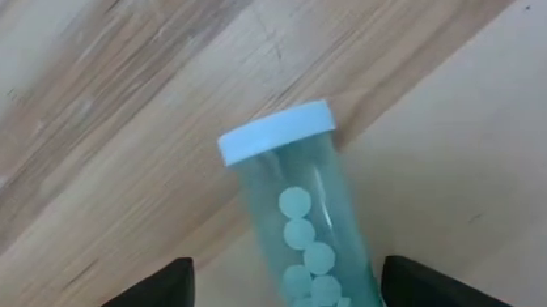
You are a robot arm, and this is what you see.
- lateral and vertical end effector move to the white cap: 2 mm left; 39 mm up
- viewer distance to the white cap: 95 mm
